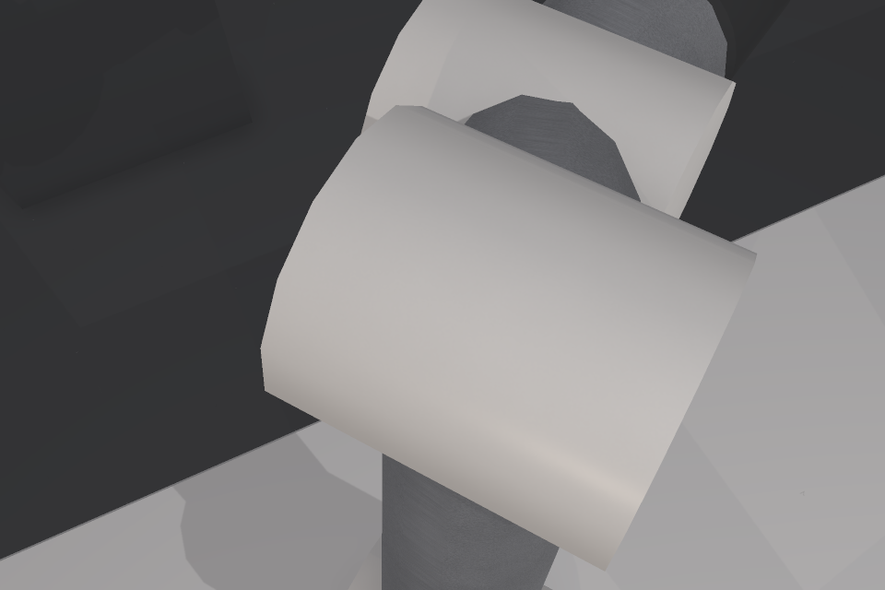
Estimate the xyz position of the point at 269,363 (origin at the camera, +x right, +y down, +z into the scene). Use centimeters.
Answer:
(-4.4, 1.8, 26.3)

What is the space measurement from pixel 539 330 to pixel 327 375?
0.055m

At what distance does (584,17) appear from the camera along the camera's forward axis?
34.8 centimetres

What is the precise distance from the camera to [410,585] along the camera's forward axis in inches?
15.21

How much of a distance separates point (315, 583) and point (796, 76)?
1334 millimetres

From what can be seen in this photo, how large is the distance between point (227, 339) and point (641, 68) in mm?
1256

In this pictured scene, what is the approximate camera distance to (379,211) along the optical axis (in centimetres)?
24.7

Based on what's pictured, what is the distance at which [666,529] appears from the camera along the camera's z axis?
0.705 metres

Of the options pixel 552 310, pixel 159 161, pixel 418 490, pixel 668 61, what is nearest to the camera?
pixel 552 310

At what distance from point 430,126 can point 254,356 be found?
50.04 inches

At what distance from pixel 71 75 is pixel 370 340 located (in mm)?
1315

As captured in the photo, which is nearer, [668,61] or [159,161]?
[668,61]

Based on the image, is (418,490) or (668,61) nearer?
(418,490)

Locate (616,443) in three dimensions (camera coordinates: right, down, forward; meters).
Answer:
(0.039, 0.033, 0.229)

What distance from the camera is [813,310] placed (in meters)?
0.775

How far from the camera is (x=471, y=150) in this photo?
0.261 metres

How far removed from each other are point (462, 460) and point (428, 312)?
38 millimetres

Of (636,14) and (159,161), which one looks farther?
(159,161)

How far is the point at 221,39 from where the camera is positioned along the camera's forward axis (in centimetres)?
148.9

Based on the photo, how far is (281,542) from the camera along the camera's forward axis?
70.6 cm

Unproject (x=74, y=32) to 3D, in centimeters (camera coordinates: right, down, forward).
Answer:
(-48.6, -34.6, 136.2)

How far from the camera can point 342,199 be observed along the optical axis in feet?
0.814

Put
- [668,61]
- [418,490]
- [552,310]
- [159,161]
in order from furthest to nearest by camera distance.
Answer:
[159,161] > [668,61] > [418,490] > [552,310]
